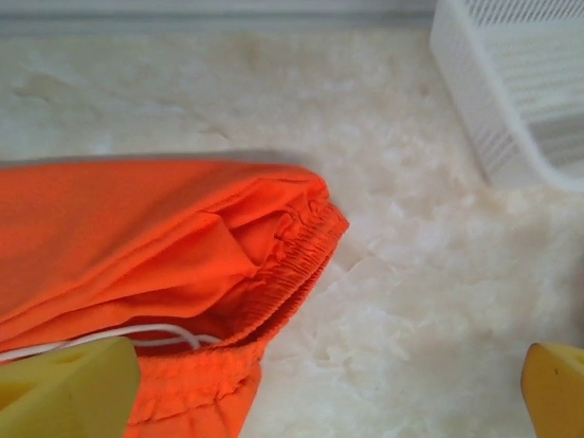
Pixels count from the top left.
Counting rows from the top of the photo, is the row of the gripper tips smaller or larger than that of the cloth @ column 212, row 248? larger
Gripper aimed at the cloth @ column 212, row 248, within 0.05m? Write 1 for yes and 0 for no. 0
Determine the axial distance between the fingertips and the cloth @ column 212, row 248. 0.188m
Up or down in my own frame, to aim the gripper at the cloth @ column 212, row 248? down
